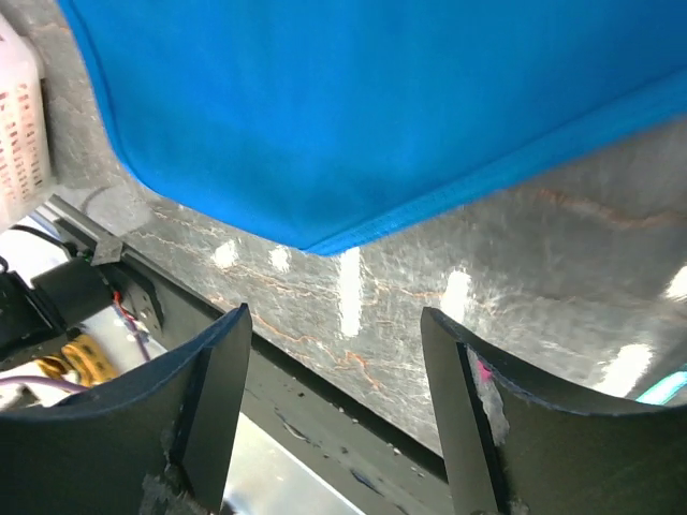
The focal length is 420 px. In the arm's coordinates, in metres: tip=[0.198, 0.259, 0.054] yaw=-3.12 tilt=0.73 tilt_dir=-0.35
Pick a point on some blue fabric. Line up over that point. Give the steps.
Blue fabric: at (320, 126)
Going straight down, the gripper lands at: (401, 262)
Gap right in the image ≈ -0.041 m
Gap up in the image ≈ 0.050 m
Image right, in the arm's axes = (cos(yaw), sin(yaw)) = (cos(-3.12), sin(-3.12)) = (-1.000, -0.022)
Image up, in the arm's axes = (-sin(yaw), cos(yaw)) = (0.022, -1.000)
Move = gap right × image right + gap up × image up = -0.041 × (-1.000, -0.022) + 0.050 × (0.022, -1.000) = (0.042, -0.049) m
Goal = tip + move = (0.198, 0.259) + (0.042, -0.049) = (0.240, 0.210) m
Length of the move = √(0.042² + (-0.049)²) = 0.065 m
Lined up to begin with (within 0.02 m)? 0.065 ≥ 0.02, so no
